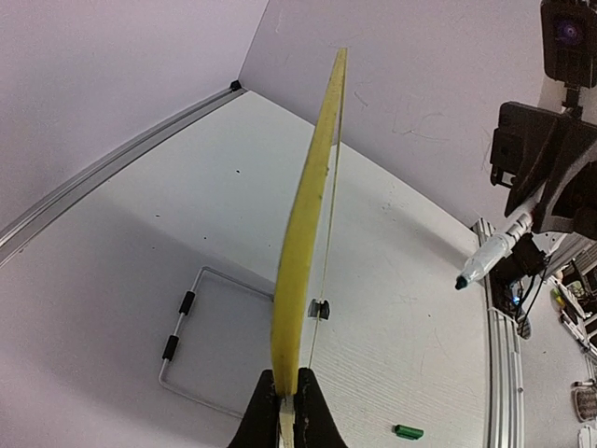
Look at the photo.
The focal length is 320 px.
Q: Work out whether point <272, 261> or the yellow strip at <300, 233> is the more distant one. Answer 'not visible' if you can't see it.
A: I'd go with point <272, 261>.
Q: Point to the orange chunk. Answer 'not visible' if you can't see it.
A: not visible
